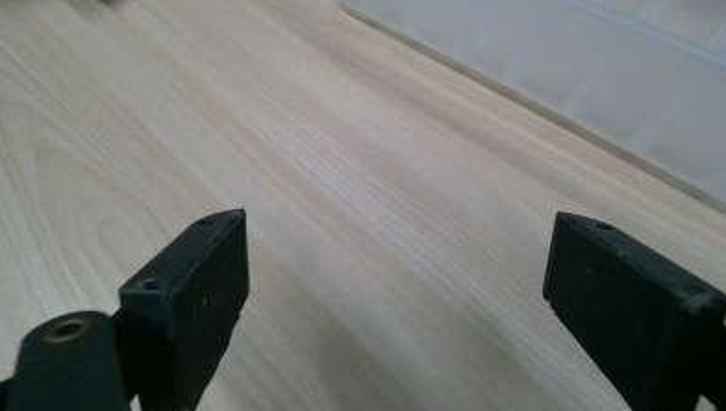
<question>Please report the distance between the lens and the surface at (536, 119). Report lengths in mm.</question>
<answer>160 mm.</answer>
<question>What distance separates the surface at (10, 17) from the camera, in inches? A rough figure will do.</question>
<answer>8 in.</answer>
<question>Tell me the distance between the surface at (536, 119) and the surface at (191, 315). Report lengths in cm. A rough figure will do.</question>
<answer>14 cm.</answer>
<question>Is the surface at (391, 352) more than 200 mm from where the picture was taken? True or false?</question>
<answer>False.</answer>
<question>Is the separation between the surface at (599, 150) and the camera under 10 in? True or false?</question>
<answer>True.</answer>
